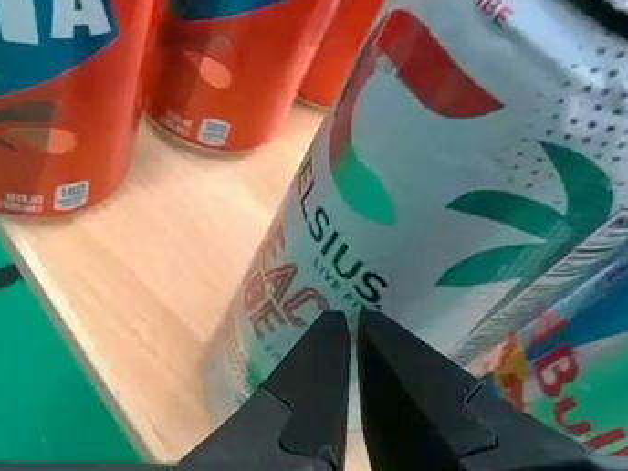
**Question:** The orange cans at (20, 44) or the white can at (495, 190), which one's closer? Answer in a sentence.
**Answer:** The white can is closer to the camera.

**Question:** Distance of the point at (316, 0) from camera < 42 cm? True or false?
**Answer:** True

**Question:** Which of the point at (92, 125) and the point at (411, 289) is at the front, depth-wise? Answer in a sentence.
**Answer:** I'd say the point at (411, 289).

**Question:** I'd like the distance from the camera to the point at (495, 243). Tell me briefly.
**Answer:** About 9.6 cm from the camera.

